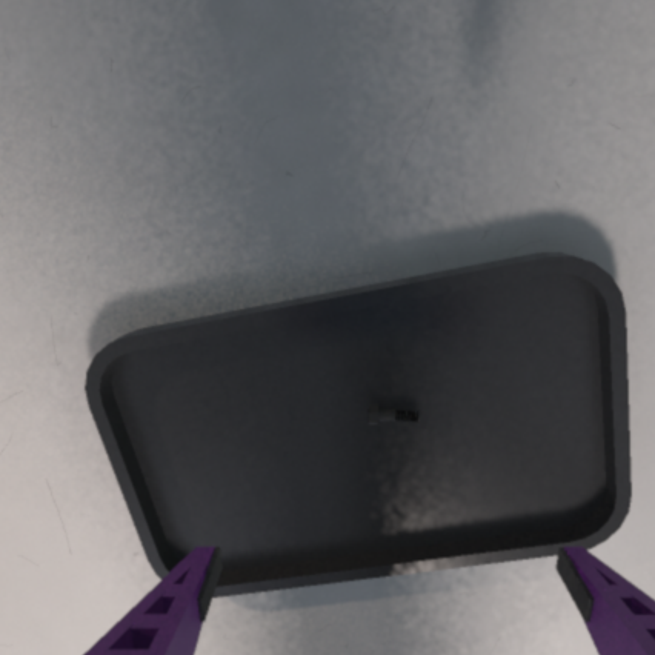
Query: Lining up with point (552, 132) — what's the left/right and up/down move for the gripper?
A: 6.3 centimeters to the right, 9.9 centimeters down B: 6.3 centimeters to the right, 9.9 centimeters up C: 6.3 centimeters to the left, 9.9 centimeters up D: 6.3 centimeters to the left, 9.9 centimeters down
Result: B: 6.3 centimeters to the right, 9.9 centimeters up
Query: Distance from the end of the fingers to the tray near (354, 486), please.
A: 4.5 centimeters B: 10.9 centimeters C: 7.0 centimeters D: 2.9 centimeters
Result: B: 10.9 centimeters
Query: Project the fingertip-to-point (33, 454) vector onto the approach axis: how long is it?
A: 7.7 centimeters B: 11.0 centimeters
Result: B: 11.0 centimeters
Query: How far does point (552, 132) lie from the point of view of this shot?
A: 18.1 centimeters B: 39.4 centimeters C: 85.5 centimeters
Result: A: 18.1 centimeters
Query: Give the lateral move that would center the gripper on point (33, 454).
A: 15.3 centimeters to the right B: 15.3 centimeters to the left
Result: B: 15.3 centimeters to the left
